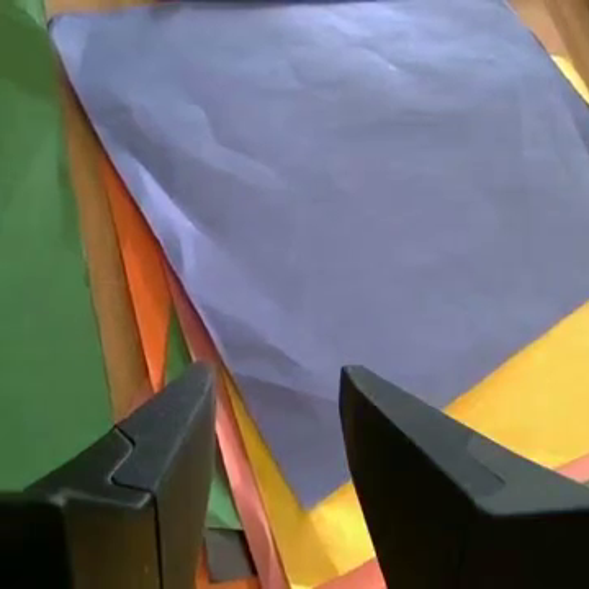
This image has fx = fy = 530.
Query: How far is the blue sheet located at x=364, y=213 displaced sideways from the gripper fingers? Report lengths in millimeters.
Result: right by 53mm
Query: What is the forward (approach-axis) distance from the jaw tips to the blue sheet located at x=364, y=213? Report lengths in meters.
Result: 0.161m
